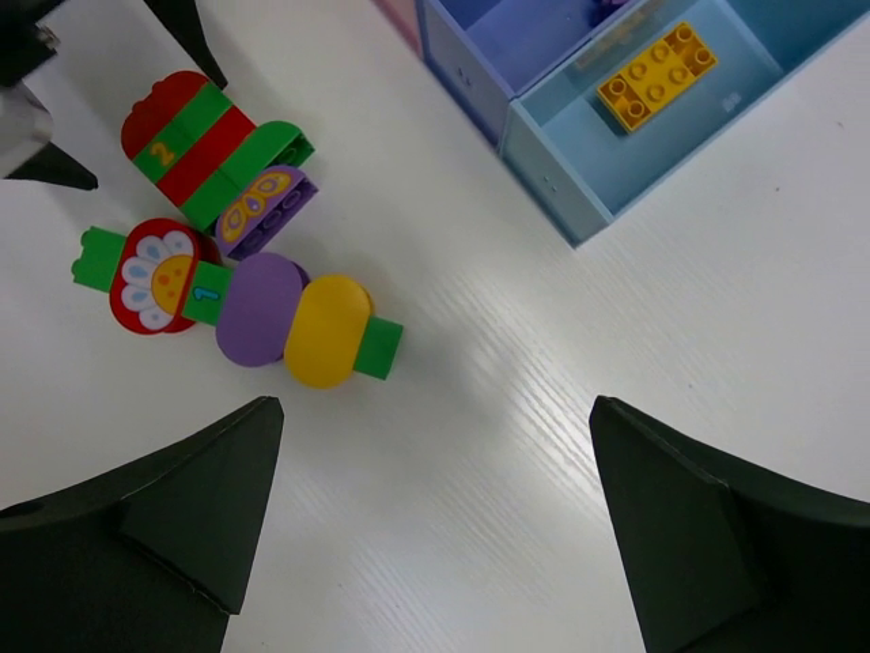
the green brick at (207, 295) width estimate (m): 0.019
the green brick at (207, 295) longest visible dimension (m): 0.031
